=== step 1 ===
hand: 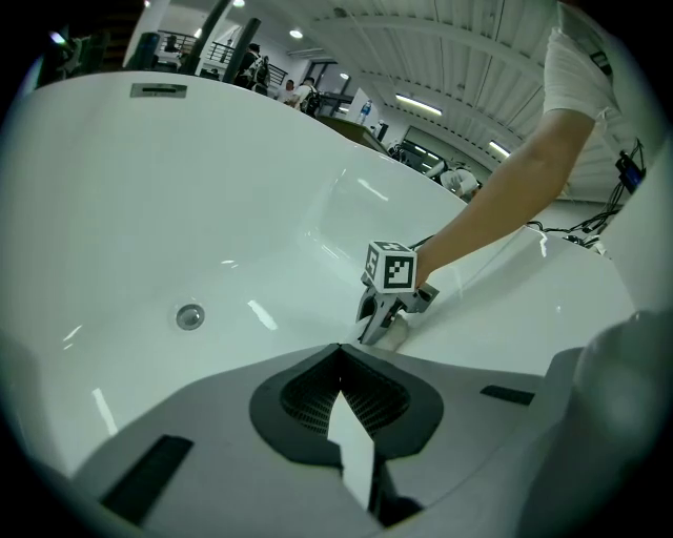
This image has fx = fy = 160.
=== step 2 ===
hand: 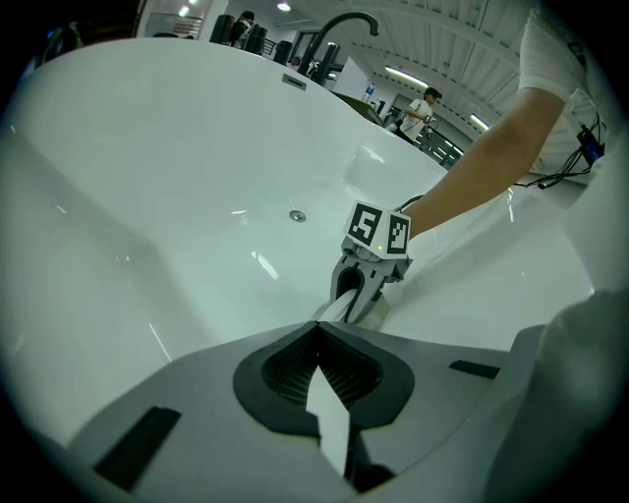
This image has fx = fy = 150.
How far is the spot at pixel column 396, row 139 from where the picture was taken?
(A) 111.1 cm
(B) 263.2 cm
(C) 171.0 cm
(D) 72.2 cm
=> (D)
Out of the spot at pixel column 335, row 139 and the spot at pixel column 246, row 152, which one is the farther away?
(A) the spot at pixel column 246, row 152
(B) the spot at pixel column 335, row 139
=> (B)
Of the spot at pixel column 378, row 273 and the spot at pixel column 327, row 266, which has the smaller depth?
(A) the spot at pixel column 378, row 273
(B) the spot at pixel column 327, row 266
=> (A)
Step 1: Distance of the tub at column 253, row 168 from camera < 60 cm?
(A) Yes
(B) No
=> (A)
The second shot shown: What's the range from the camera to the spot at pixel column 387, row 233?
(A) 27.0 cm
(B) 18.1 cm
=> (B)
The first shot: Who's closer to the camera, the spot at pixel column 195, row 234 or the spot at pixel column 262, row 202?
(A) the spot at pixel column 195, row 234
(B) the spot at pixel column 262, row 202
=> (A)
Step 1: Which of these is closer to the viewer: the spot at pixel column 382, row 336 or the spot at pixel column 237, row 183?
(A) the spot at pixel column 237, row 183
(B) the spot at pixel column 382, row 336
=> (B)
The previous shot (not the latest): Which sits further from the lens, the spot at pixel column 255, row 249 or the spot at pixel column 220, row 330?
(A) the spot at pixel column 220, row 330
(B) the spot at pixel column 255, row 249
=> (B)
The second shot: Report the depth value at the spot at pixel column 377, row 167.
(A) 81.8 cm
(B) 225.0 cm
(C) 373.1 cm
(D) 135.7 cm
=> (A)
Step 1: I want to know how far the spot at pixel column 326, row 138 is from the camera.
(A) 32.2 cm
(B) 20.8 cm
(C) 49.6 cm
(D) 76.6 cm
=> (C)
